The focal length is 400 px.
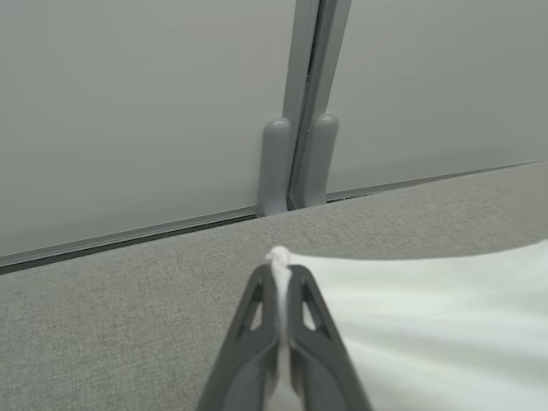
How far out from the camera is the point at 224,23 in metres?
0.44

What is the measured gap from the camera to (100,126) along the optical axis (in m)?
0.47

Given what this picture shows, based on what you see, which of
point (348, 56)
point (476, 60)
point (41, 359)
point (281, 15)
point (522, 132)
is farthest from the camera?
point (522, 132)

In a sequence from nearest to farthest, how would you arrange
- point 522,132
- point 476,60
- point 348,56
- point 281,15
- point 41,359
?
point 41,359
point 281,15
point 348,56
point 476,60
point 522,132

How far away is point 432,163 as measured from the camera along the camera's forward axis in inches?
28.29

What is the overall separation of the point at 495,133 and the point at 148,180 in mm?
594

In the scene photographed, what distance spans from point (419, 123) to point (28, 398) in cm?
61.5

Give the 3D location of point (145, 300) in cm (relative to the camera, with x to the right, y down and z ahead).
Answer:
(-6.9, 5.1, 21.5)

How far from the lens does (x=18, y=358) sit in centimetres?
18.7

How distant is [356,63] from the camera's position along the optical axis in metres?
0.53

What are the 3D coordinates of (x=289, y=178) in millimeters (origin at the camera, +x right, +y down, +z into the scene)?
(25, -40, 628)

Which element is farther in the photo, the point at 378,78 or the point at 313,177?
the point at 313,177

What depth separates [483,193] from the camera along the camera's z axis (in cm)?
30.8

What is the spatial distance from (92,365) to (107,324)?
2.3 centimetres

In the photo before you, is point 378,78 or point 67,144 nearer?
point 67,144

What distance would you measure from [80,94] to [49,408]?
35.6cm

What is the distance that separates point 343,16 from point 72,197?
1.308ft

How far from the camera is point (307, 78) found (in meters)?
0.54

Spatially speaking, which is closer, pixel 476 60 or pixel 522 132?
pixel 476 60

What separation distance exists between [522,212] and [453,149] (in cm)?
45.1

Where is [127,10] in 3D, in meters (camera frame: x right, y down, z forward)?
(-0.137, -0.183, 0.402)

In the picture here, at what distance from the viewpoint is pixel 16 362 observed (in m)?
0.18

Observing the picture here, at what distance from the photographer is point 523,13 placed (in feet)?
1.80
